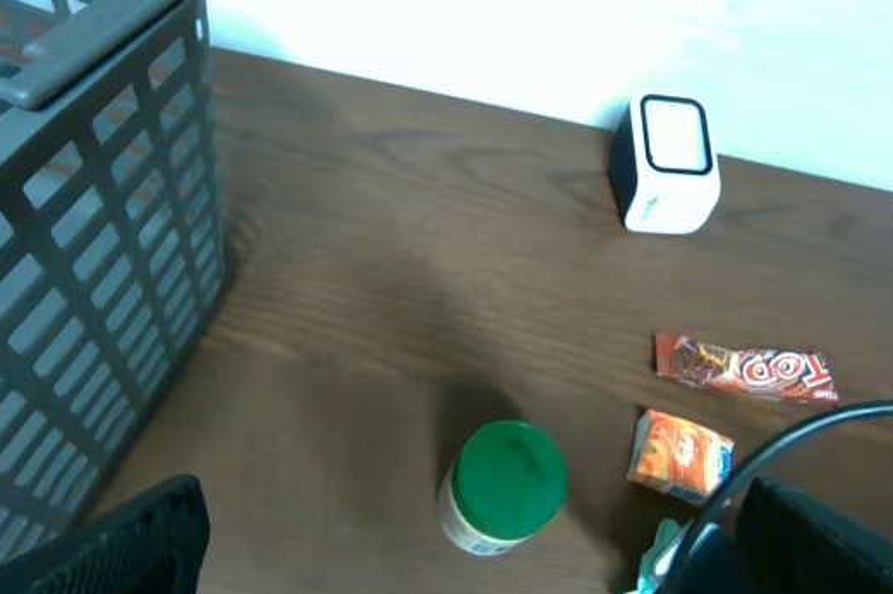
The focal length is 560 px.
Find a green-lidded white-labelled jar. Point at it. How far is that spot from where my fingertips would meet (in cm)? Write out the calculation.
Where the fingertips would meet: pixel (462, 507), depth ≈ 9.5 cm
Green-lidded white-labelled jar: pixel (504, 486), depth ≈ 31.8 cm
Ahead = object depth - fingertip depth = 31.8 - 9.5 = 22.3 cm
Right of the fingertips ≈ 2.1 cm
Down from the fingertips ≈ 6.7 cm
Distance = √(ahead² + right² + down²) = √(22.3² + 2.1² + 6.7²) = 23.4 cm
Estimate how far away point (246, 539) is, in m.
0.350
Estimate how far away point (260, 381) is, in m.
0.405
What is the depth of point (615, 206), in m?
0.572
